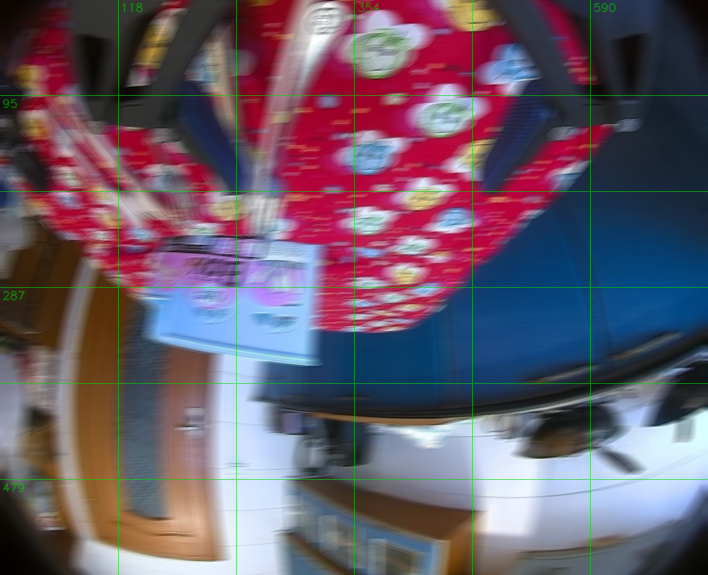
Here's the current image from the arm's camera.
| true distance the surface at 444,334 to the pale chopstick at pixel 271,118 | 25.6 inches |
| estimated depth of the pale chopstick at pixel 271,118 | 5.2 inches |
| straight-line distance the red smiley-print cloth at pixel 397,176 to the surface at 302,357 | 6.4 inches |
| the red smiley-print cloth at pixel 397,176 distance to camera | 7.1 inches |
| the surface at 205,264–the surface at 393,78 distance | 8.8 inches |
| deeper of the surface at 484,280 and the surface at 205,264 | the surface at 484,280 |
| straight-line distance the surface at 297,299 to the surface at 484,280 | 20.8 inches |
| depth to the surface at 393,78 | 4.6 inches |
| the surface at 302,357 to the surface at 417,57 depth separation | 4.7 inches |
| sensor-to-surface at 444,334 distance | 26.4 inches |
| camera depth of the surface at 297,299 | 9.4 inches |
